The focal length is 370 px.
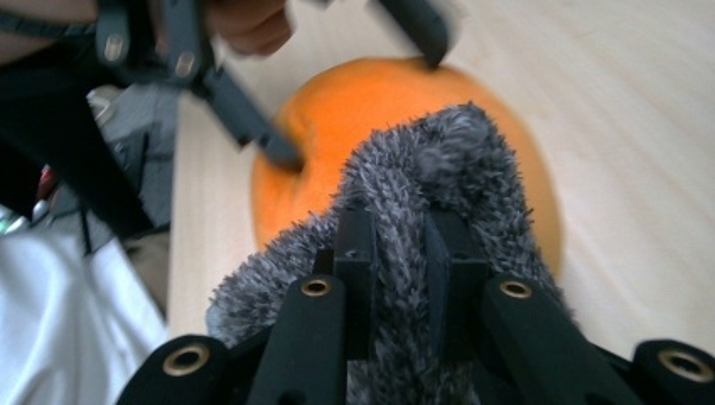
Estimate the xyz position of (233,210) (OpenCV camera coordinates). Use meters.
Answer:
(-0.081, 0.004, 0.239)

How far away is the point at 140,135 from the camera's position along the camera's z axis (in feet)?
4.499

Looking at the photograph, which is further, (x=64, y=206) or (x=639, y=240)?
(x=64, y=206)

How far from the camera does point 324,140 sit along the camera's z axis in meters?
0.127

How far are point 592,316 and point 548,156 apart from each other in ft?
0.325

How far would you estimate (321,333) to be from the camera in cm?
5.7

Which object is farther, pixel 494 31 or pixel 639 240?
pixel 494 31

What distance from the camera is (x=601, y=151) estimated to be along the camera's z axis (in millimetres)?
218

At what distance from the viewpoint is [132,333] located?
0.273 meters

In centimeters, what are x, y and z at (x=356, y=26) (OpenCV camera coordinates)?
(0.0, -16.6, 34.0)

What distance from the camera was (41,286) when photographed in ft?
0.887

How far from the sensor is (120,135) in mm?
1421

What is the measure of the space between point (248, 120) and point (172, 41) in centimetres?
3.6

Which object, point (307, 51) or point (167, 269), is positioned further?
point (307, 51)

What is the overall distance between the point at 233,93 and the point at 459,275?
0.300 feet

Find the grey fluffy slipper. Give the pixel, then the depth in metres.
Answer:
[439,184], 0.094 metres

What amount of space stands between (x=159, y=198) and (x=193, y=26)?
1.228 m

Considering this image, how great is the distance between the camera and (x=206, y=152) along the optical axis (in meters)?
0.275
